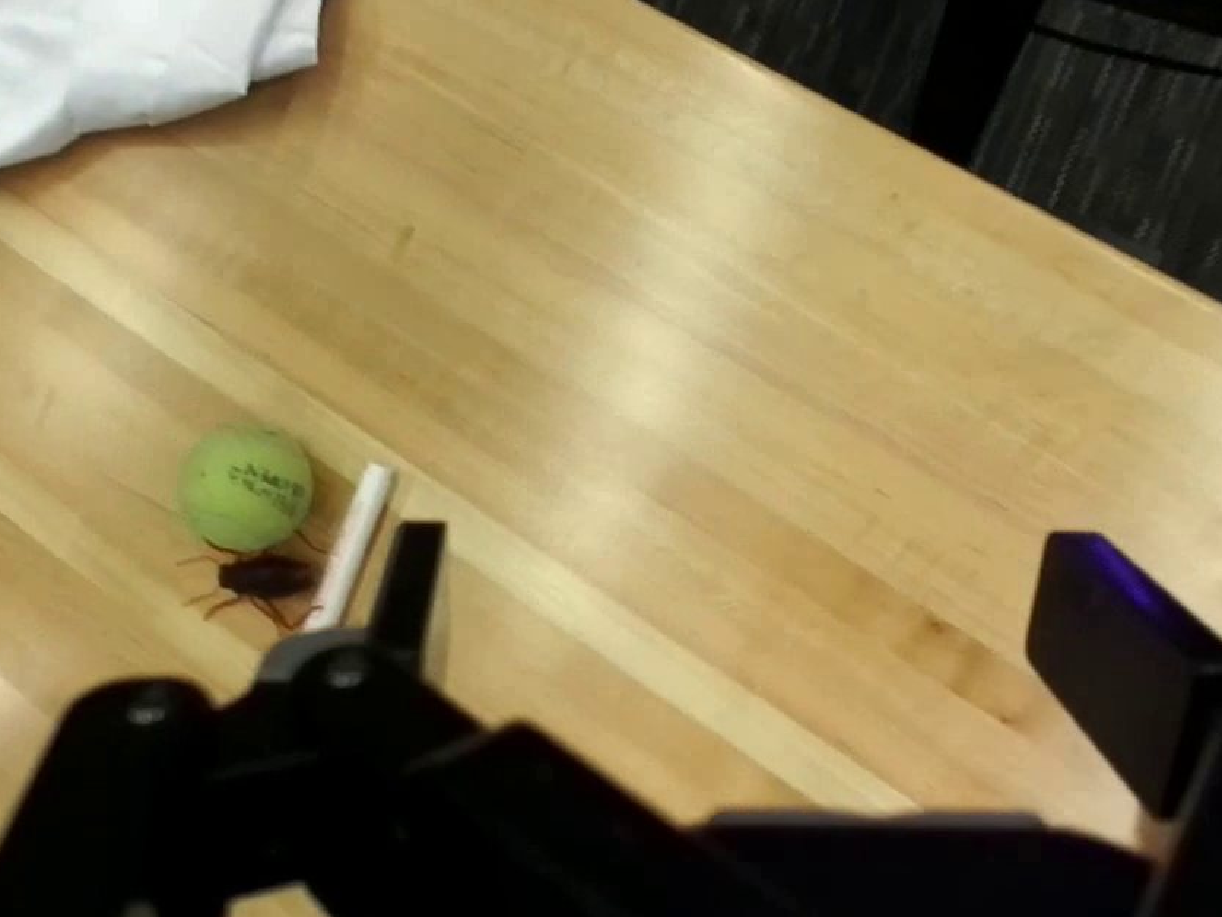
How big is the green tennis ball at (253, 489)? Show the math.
Physical size ~ 6.2 cm
Endpoints: (178, 489), (311, 489)
Apparent size = 311 - 178 = 133 px
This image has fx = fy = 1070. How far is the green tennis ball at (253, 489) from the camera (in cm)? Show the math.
Distance from the camera = focal length * physical size / apparent size = 1070 * 6.2 / 133 = 49.9 cm
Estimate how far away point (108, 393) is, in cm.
59.8
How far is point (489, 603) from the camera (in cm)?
54.0
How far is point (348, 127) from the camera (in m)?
0.567
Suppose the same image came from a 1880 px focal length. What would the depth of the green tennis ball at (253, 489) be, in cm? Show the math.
Distance from the camera = focal length * physical size / apparent size = 1880 * 6.2 / 133 = 87.6 cm
